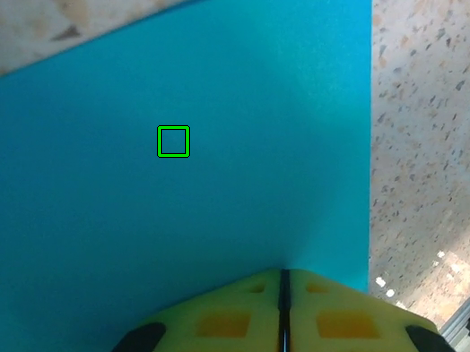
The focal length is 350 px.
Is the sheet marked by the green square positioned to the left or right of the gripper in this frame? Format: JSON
{"value": "left"}
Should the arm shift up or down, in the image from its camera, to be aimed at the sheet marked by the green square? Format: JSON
{"value": "up"}
